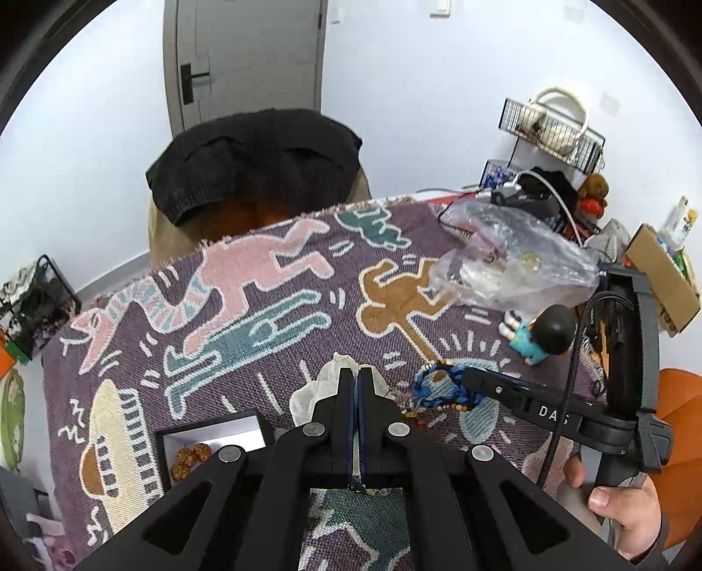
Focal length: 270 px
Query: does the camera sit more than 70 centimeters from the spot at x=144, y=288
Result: No.
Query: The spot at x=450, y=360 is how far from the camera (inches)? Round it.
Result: Somewhere near 12 inches.
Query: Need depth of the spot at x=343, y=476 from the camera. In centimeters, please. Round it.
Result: About 7 centimeters from the camera.
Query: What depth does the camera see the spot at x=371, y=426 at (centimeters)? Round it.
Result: Estimated at 9 centimeters.
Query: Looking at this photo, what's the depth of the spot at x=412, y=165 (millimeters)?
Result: Close to 1002 millimeters.
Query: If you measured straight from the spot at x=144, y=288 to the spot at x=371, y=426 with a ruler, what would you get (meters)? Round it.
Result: About 0.39 meters.
